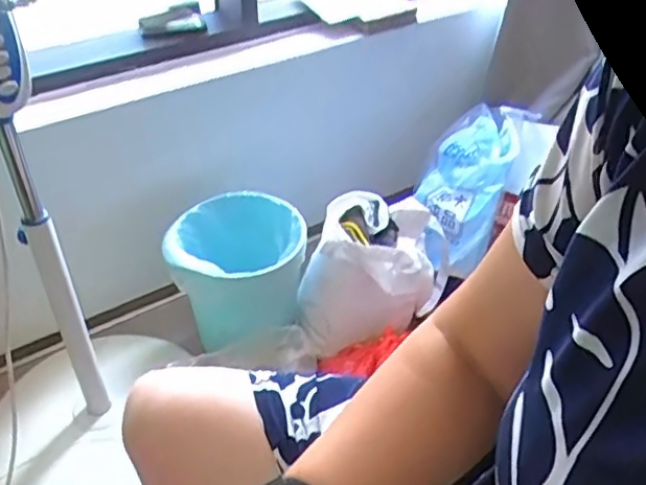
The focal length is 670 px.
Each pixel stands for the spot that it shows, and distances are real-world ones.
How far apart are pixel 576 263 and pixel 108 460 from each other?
0.987m

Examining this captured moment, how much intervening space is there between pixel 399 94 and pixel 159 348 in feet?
2.419

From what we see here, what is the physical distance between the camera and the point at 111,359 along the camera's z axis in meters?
1.210

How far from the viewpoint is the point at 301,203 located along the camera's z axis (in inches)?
61.35

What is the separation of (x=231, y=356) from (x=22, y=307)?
401mm

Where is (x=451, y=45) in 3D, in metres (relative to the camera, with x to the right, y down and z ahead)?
(0.276, -0.425, 1.439)

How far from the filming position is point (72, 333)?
1.259m

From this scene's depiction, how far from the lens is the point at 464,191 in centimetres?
130.2

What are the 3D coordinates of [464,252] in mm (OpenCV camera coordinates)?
(273, 19, 1286)

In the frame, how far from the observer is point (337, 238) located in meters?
1.109

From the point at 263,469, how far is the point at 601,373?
0.422 meters

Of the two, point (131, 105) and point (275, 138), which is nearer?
point (131, 105)

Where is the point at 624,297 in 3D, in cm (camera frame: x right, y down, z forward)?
(10.5, 1.9, 23.3)

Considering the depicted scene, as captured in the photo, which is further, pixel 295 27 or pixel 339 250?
pixel 295 27

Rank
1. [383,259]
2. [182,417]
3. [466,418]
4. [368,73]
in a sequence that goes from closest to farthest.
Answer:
[466,418] < [182,417] < [383,259] < [368,73]

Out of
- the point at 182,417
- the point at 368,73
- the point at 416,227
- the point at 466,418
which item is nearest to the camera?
the point at 466,418

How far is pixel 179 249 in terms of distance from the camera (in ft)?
3.684

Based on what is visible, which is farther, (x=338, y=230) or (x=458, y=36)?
(x=458, y=36)

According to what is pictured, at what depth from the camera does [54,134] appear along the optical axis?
3.674 feet

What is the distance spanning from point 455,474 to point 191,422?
29.7cm

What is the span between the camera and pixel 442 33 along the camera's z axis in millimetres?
1421

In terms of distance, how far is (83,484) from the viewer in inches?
41.61

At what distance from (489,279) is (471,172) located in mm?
945
